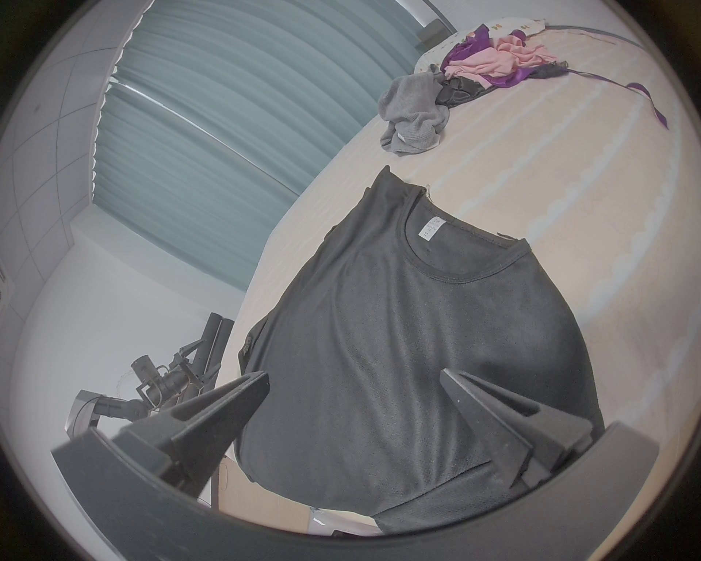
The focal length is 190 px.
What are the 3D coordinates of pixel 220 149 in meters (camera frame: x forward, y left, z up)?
(1.172, 1.068, 1.086)

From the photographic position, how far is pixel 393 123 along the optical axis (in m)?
0.358

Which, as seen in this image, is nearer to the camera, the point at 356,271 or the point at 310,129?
the point at 356,271

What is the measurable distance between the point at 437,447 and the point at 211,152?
2024mm

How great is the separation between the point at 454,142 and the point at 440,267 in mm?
245

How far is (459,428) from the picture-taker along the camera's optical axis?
9.9 centimetres

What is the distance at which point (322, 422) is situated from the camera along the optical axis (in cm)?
19.0

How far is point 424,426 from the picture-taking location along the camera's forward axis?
0.118 m

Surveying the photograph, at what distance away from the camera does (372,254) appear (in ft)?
0.879

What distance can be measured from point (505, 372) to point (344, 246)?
28.3cm

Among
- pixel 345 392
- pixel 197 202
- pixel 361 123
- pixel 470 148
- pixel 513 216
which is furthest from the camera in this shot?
pixel 197 202

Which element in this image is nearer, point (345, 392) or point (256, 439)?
point (345, 392)

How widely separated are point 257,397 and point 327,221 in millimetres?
466

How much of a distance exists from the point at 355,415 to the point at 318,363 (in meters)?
0.094

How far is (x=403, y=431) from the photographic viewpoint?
12.7cm

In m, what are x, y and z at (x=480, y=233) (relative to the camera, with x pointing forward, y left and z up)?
(0.158, -0.127, 0.046)

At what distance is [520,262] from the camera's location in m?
0.118

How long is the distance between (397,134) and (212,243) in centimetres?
225.5

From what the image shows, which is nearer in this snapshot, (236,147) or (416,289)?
(416,289)

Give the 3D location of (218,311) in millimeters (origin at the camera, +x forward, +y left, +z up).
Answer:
(2083, 1661, -386)

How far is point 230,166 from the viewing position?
1.296m

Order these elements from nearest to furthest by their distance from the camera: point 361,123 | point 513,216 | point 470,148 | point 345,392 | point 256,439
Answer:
point 513,216, point 345,392, point 470,148, point 256,439, point 361,123

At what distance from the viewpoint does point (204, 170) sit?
4.173 ft
